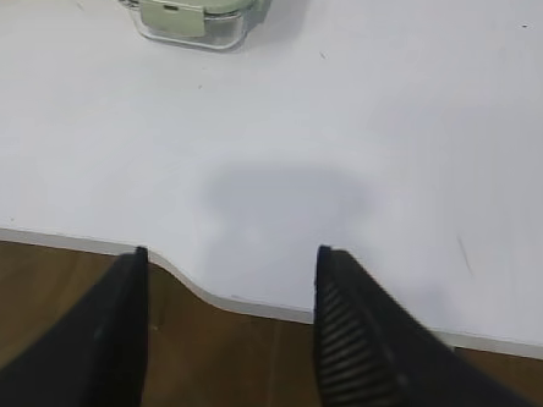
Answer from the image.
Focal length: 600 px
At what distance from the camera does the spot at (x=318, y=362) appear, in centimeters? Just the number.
11.9

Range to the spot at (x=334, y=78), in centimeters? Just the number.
42.7

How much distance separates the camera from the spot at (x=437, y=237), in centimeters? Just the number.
35.8

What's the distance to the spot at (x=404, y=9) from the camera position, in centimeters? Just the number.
46.7

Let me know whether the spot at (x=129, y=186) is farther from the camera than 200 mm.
Yes

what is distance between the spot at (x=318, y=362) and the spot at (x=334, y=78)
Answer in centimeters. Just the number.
33.3

